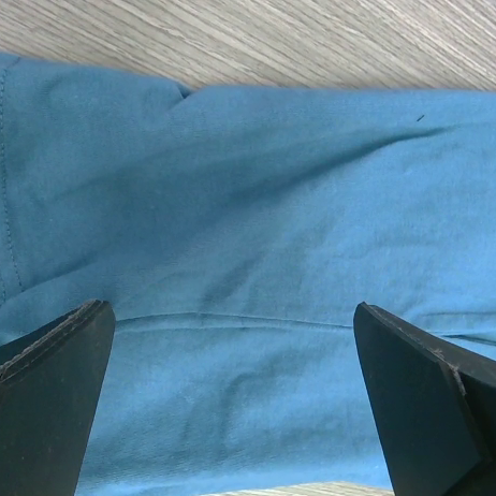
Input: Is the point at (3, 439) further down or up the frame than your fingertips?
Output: down
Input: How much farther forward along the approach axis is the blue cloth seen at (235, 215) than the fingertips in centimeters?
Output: 5.1
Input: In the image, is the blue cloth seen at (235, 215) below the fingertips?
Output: no
